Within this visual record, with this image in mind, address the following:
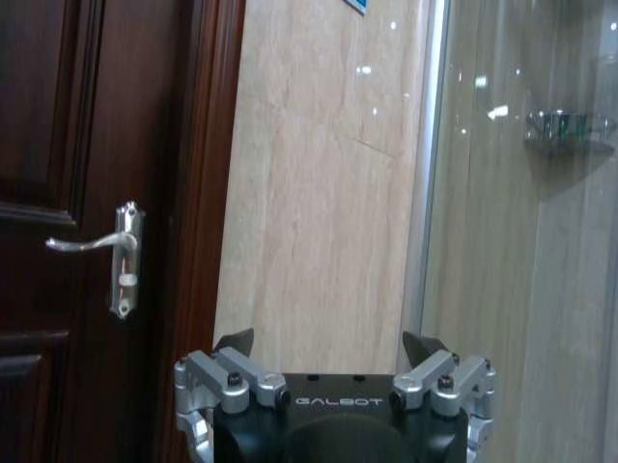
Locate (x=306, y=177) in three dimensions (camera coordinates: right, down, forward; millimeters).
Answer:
(-14, -86, 627)

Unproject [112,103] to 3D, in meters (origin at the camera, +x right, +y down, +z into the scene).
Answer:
(-0.330, -0.161, 0.512)

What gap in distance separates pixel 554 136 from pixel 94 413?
1541mm

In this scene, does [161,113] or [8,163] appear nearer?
[8,163]

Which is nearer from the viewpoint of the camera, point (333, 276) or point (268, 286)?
point (268, 286)

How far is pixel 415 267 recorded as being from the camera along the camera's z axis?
2.630ft

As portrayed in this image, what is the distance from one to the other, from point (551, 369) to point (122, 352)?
1424 millimetres

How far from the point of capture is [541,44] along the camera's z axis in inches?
46.80

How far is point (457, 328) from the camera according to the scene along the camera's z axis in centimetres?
96.6

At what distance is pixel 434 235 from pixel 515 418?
867 mm

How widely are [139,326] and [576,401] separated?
1428 mm

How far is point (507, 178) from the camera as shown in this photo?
108.3 centimetres

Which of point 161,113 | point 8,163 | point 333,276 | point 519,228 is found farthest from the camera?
point 519,228

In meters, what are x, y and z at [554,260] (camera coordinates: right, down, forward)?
(0.944, 0.078, 1.222)

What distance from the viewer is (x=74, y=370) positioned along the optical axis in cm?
49.9

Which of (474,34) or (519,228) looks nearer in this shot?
(474,34)

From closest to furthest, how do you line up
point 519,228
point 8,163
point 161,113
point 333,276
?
1. point 8,163
2. point 161,113
3. point 333,276
4. point 519,228

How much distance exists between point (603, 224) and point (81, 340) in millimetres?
1563

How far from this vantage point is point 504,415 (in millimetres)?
1198

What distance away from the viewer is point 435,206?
81.8 centimetres

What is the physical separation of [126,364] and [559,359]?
1421mm

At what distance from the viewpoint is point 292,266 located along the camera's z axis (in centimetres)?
61.6

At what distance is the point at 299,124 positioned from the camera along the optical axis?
0.613m
